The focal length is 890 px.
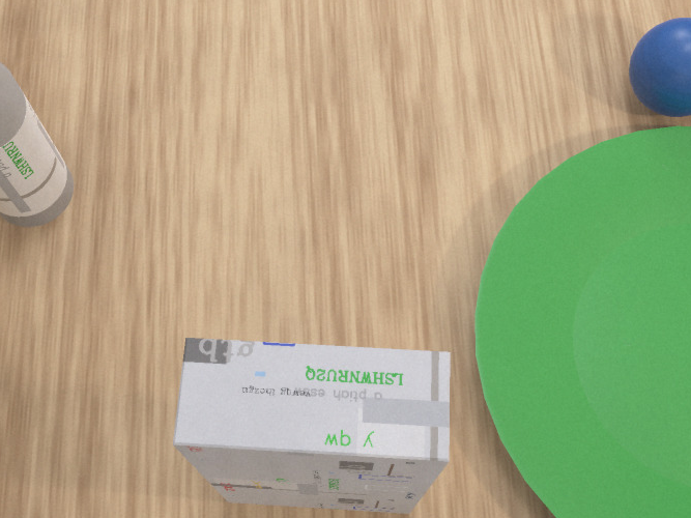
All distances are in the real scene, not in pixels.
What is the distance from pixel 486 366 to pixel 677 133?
0.598ft

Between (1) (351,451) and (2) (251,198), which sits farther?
(2) (251,198)

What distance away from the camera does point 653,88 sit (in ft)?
1.688

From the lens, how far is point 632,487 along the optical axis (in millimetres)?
459

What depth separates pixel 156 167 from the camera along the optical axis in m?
0.532

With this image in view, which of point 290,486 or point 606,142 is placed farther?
point 606,142

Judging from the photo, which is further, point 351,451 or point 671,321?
point 671,321

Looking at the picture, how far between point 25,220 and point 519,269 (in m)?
0.282

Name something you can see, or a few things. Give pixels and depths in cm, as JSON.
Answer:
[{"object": "ball", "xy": [681, 66], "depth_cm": 50.2}, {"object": "box", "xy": [314, 423], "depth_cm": 30.4}]

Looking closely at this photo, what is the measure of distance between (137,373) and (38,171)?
12.2cm

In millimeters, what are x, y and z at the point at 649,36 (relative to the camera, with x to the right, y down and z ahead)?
(174, -127, 518)

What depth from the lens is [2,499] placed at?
0.460 metres

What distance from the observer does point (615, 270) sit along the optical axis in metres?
0.507

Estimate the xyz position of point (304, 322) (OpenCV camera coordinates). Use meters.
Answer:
(-0.023, 0.036, 0.498)

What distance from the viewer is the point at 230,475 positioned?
363 mm

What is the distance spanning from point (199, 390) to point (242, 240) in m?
0.215

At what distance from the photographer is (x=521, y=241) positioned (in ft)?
1.639

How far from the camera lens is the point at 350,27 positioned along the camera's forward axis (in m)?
0.571
